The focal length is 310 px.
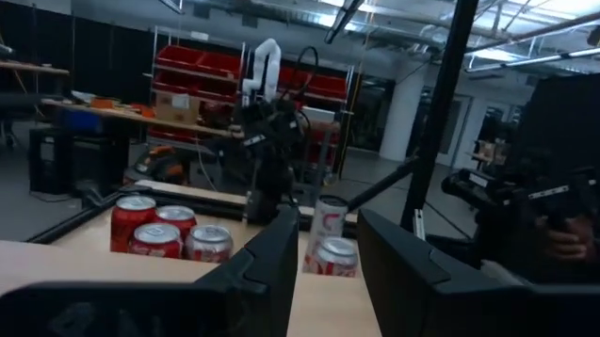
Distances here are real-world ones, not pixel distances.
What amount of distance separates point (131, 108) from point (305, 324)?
11.326 feet

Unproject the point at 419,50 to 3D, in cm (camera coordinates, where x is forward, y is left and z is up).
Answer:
(516.7, -204.0, 201.5)

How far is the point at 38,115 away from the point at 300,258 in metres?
4.24

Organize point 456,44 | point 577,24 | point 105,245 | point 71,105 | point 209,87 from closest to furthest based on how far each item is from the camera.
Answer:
point 105,245
point 456,44
point 71,105
point 209,87
point 577,24

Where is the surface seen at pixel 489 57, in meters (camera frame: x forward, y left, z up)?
(5.050, -3.175, 1.856)

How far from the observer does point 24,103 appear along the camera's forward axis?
3.29 m

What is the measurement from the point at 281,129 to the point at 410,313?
0.55m

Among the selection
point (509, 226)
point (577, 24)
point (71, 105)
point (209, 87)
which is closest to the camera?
point (509, 226)

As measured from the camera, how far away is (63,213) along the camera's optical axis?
2383 millimetres

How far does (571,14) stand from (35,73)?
7.00m

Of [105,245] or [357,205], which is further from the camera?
[357,205]

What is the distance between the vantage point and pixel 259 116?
2.087 ft

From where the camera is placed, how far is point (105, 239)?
0.59 metres

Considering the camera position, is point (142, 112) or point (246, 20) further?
point (246, 20)

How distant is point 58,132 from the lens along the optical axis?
2.87 meters

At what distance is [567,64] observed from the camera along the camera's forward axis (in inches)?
190.54

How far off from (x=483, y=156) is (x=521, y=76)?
1705 mm

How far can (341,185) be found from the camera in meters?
3.95

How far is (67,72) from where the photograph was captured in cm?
357.9

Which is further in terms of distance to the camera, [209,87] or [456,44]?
[209,87]

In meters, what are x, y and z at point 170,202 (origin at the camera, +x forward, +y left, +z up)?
(0.769, 0.328, -0.087)

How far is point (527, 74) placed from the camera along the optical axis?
5.04 meters

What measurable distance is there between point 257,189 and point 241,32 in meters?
4.69
